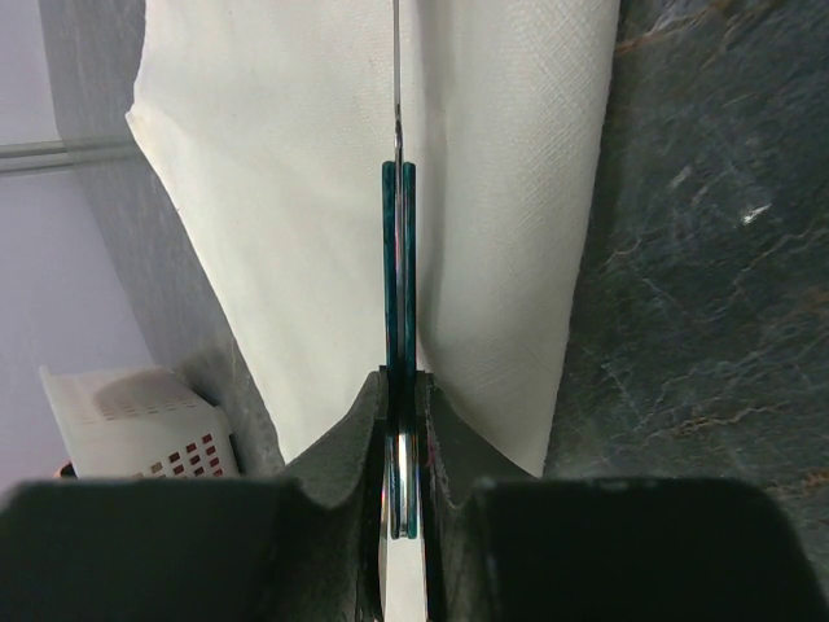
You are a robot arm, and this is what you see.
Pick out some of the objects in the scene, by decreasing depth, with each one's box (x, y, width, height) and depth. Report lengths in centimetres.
- white plastic basket: [40, 368, 198, 110], 37.0 cm
- white cloth: [128, 0, 490, 473], 20.3 cm

